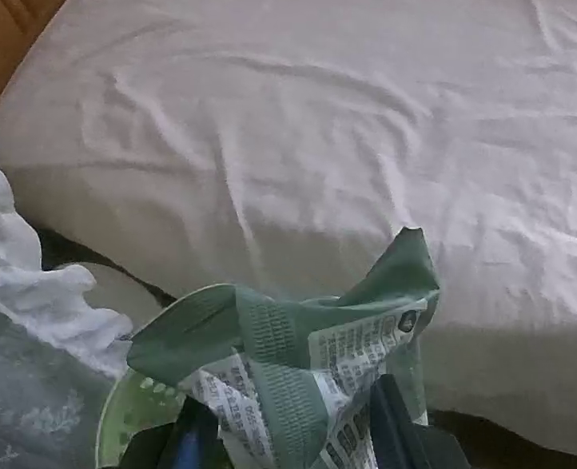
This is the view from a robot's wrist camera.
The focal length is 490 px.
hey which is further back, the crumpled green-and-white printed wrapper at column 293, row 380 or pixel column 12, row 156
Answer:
Pixel column 12, row 156.
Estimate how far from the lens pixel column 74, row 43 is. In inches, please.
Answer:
~27.8 in.
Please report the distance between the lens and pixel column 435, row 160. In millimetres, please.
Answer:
~507 mm.
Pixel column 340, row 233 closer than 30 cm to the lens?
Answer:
No.
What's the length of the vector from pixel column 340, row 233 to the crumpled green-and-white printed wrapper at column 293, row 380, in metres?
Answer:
~0.387 m.
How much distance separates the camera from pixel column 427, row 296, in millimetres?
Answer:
~117 mm.
